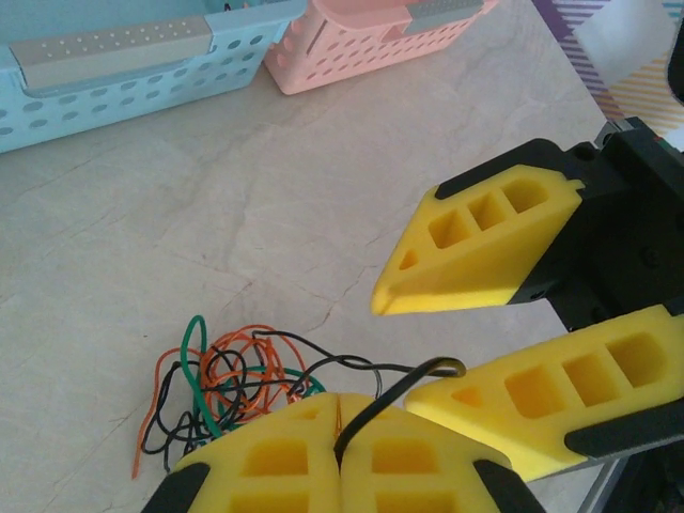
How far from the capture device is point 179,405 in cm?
22.0

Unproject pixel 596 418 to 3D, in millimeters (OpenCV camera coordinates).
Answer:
(55, 34, 87)

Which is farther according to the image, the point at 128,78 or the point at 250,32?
the point at 250,32

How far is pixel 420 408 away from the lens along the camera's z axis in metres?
0.101

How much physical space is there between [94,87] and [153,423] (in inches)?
6.58

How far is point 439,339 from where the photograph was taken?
304 mm

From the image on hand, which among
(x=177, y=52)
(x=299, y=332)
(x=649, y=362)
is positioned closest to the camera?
(x=649, y=362)

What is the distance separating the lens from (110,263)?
224 mm

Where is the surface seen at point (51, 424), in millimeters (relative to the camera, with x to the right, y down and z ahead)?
(-134, 78, 195)

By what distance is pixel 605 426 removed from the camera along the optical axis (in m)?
0.086

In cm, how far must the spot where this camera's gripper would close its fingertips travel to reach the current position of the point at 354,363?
17.9

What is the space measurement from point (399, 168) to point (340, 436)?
28.4 centimetres

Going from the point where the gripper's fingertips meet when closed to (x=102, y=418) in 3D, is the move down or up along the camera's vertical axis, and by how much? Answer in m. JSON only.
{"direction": "down", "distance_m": 0.044}

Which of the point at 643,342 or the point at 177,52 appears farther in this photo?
the point at 177,52

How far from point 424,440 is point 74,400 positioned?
0.197m

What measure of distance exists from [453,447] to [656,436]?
4.8cm

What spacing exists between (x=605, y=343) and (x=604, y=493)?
1.070 feet

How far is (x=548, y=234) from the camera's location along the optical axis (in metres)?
0.119

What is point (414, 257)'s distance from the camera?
0.396 ft

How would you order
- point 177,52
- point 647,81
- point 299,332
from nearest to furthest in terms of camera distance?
point 177,52
point 299,332
point 647,81

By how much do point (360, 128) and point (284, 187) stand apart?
0.086 m

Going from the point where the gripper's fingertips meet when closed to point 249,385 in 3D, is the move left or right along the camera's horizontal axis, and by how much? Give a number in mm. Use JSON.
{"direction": "left", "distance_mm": 48}

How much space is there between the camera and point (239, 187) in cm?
26.8

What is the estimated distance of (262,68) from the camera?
29.9 centimetres

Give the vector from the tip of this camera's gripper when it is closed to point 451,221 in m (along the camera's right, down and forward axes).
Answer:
(0.033, -0.046, 0.031)

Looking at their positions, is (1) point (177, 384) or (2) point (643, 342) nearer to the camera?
(2) point (643, 342)

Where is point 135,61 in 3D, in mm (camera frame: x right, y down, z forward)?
(-86, -85, 179)
